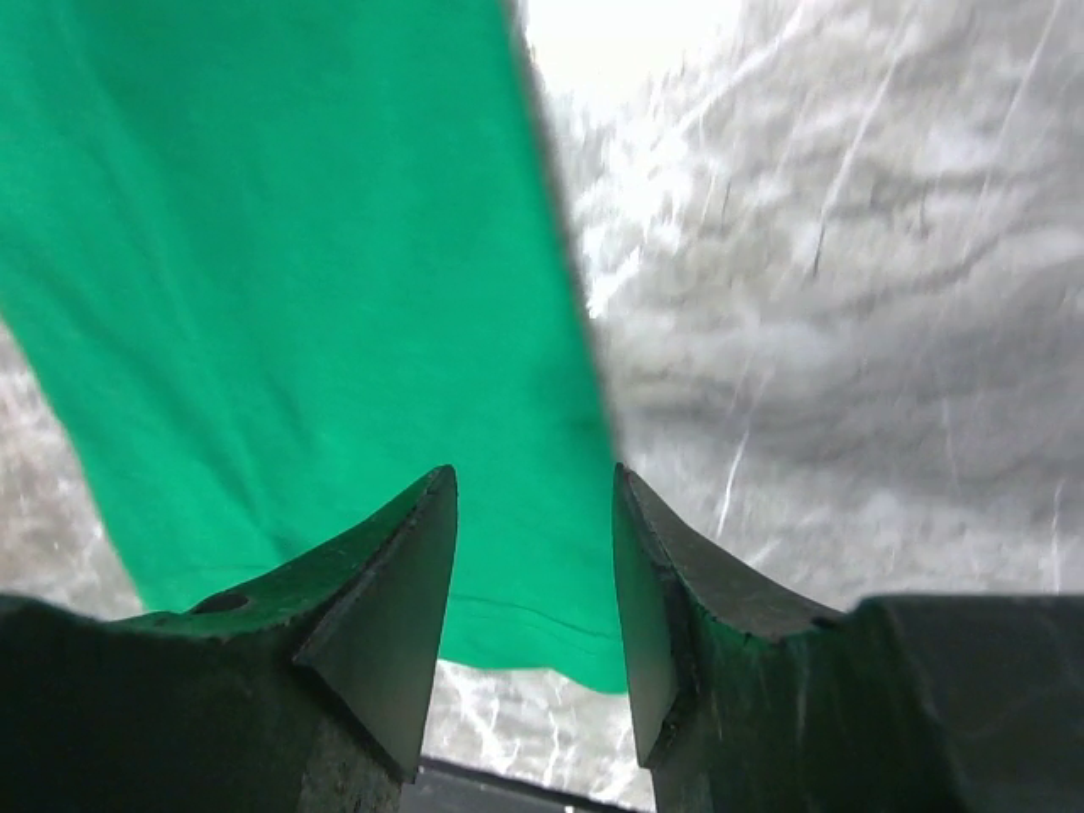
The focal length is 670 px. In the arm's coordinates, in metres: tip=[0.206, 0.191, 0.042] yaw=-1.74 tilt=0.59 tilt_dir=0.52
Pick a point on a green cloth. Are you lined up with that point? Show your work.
Green cloth: pixel (288, 297)
Spot straight below the gripper: (581, 429)
Error right in the picture ≈ -0.091 m
Error up in the picture ≈ 0.027 m
Picture right, in the arm's axes = (cos(yaw), sin(yaw)) = (cos(-1.74), sin(-1.74)) = (-0.168, -0.986)
Picture up, in the arm's axes = (-sin(yaw), cos(yaw)) = (0.986, -0.168)
Move = error right · picture right + error up · picture up = -0.091 · (-0.168, -0.986) + 0.027 · (0.986, -0.168) = (0.042, 0.085) m
Goal = tip + move = (0.206, 0.191) + (0.042, 0.085) = (0.248, 0.276) m
Distance to move = √(0.042² + 0.085²) = 0.095 m
Lined up (within 0.02 m)? 0.095 ≥ 0.02, so no
